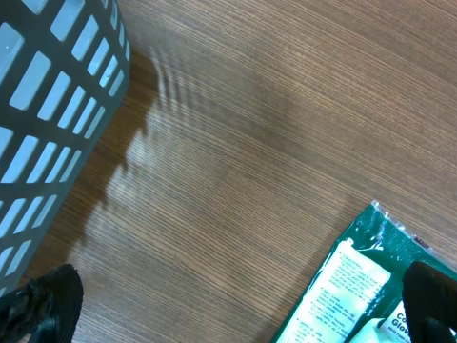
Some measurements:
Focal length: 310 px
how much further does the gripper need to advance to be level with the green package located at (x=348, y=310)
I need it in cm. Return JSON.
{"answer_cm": 11.7}
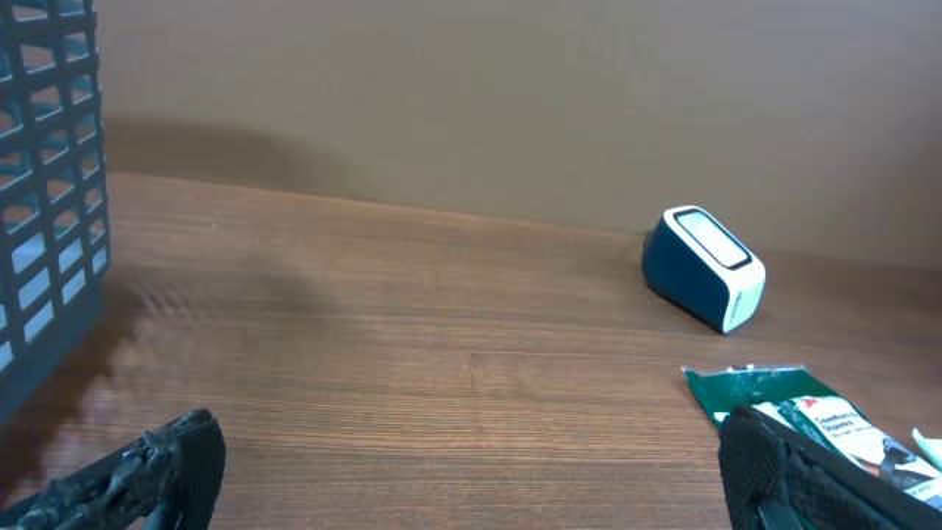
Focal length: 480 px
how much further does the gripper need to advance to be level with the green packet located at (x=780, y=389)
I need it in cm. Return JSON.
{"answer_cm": 24.4}
